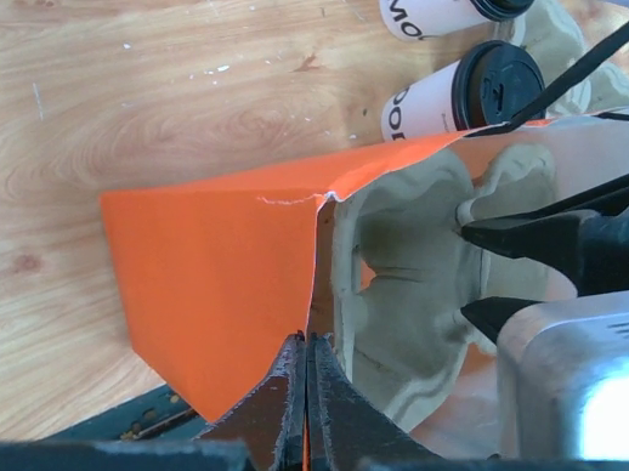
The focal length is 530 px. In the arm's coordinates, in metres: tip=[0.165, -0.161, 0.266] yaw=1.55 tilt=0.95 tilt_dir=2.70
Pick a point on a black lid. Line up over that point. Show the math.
Black lid: at (497, 81)
Going straight down, the gripper lands at: (306, 343)
Offset right in the picture ≈ 0.233 m
Offset up in the picture ≈ 0.151 m
Picture right, in the arm's axes = (cos(yaw), sin(yaw)) = (cos(1.55), sin(1.55)) = (0.021, 1.000)
Picture up, in the arm's axes = (-sin(yaw), cos(yaw)) = (-1.000, 0.021)
Move = offset right × picture right + offset up × picture up = 0.233 × (0.021, 1.000) + 0.151 × (-1.000, 0.021) = (-0.146, 0.236) m
New position = tip + move = (0.165, -0.161) + (-0.146, 0.236) = (0.019, 0.075) m
Length of the move = √((-0.146)² + 0.236²) = 0.278 m
Lined up already (within 0.02 m)? 0.278 ≥ 0.02, so no
